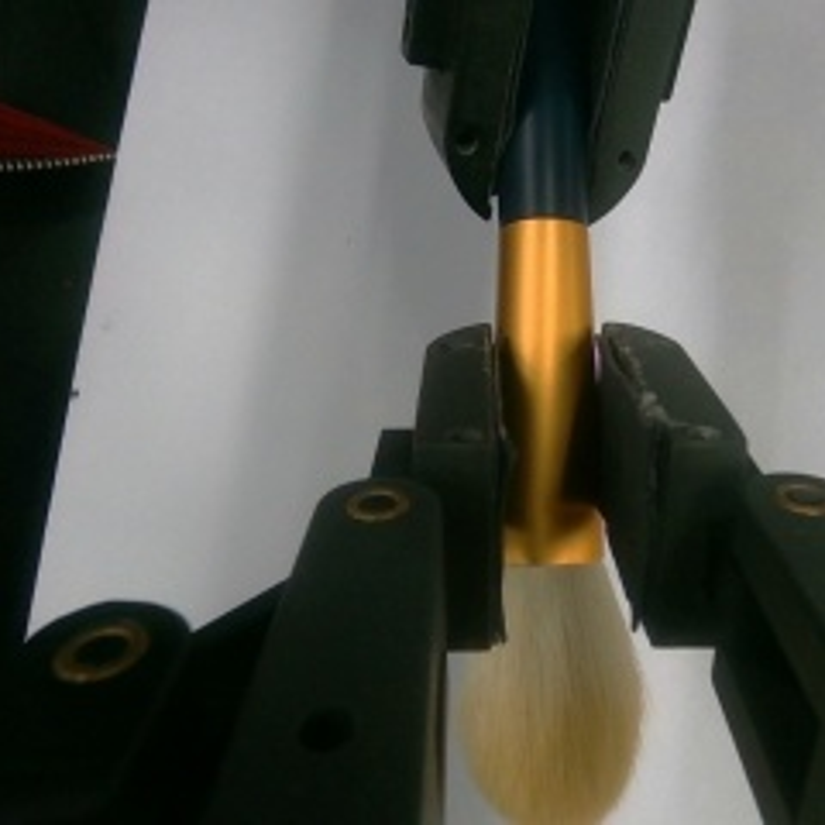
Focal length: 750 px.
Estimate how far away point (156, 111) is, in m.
0.21
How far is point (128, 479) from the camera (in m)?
0.19
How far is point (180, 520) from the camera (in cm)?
18.5
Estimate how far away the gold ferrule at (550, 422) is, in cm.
9.5
